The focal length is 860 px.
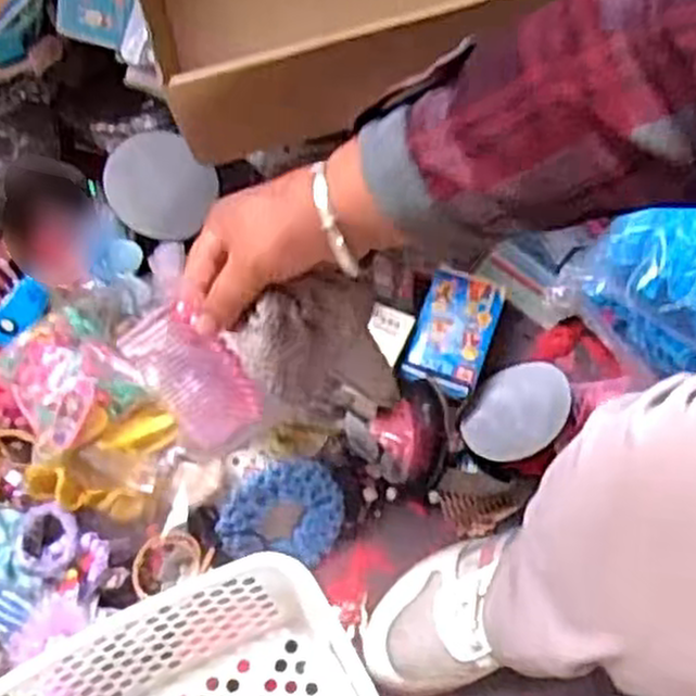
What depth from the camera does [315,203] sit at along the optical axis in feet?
1.52

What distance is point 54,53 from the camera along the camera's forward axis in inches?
29.13

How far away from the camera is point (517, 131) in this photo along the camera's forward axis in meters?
0.39

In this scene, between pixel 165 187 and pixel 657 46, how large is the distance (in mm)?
461

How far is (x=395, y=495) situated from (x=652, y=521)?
0.46 m

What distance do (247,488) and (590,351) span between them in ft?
1.05

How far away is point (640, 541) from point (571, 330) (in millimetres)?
507

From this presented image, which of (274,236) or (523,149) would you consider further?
(274,236)

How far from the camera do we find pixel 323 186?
18.22 inches

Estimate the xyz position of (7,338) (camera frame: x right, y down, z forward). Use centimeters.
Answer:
(-27.6, -0.8, 70.7)

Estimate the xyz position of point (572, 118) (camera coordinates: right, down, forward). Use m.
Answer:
(0.097, -0.098, 0.372)

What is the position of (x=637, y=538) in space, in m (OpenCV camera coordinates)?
(0.087, 0.057, 0.255)

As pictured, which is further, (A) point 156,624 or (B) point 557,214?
(A) point 156,624

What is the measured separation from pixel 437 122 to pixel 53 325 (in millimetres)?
394

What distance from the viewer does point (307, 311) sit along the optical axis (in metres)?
0.50

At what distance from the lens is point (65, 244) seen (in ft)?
2.60

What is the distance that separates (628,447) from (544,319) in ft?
1.44

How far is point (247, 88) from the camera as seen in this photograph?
22.60 inches

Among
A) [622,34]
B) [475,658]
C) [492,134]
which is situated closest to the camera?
[622,34]

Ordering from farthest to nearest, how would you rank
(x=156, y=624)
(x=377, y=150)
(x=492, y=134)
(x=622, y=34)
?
(x=156, y=624) > (x=377, y=150) > (x=492, y=134) > (x=622, y=34)

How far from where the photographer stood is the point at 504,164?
396 mm

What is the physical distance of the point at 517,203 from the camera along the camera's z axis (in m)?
0.41
